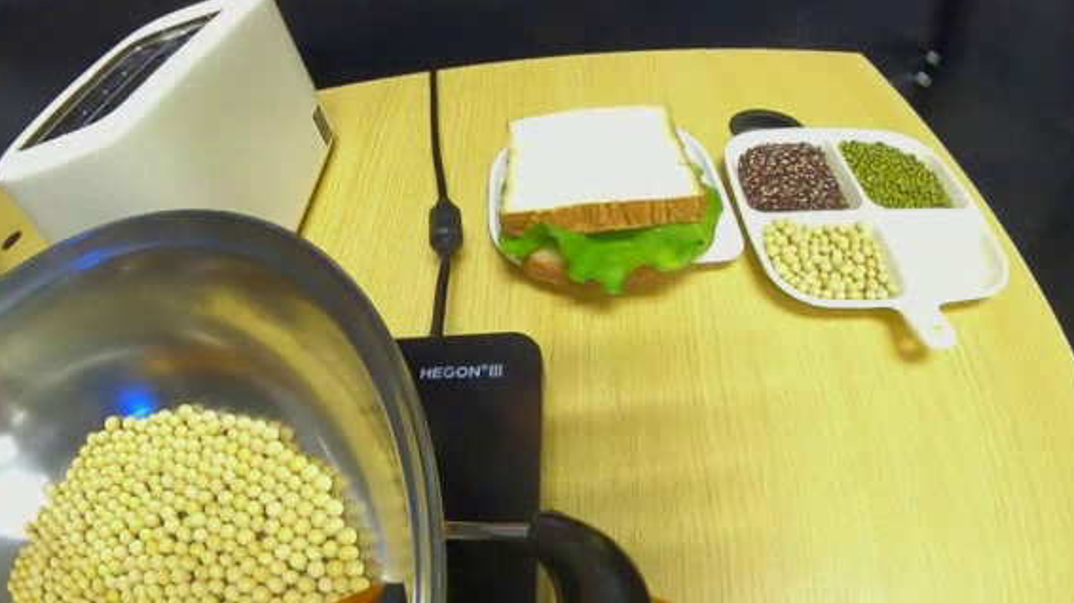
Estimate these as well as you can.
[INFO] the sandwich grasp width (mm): 114
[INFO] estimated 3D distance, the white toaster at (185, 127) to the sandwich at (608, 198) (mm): 222
